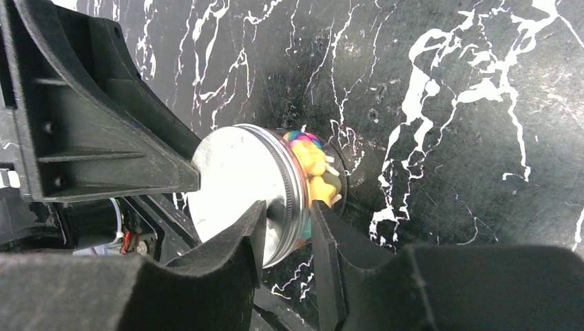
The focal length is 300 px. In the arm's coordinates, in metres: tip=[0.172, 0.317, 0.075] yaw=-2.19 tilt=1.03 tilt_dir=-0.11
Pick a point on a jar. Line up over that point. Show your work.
Jar: pixel (278, 167)
Where the gripper would land: (288, 206)
Gap right in the picture ≈ -0.002 m
Gap up in the picture ≈ 0.020 m
Picture right, in the arm's axes = (cos(yaw), sin(yaw)) = (cos(-2.19), sin(-2.19)) = (-0.580, -0.814)
Picture up, in the arm's axes = (-sin(yaw), cos(yaw)) = (0.814, -0.580)
Move = gap right * picture right + gap up * picture up = -0.002 * (-0.580, -0.814) + 0.020 * (0.814, -0.580) = (0.017, -0.010) m
Goal = tip + move = (0.172, 0.317) + (0.017, -0.010) = (0.189, 0.307) m
Distance to move = sqrt(0.017^2 + (-0.010)^2) = 0.01972 m
Lined up to begin with (within 0.02 m)? 0.01972 < 0.02, so yes
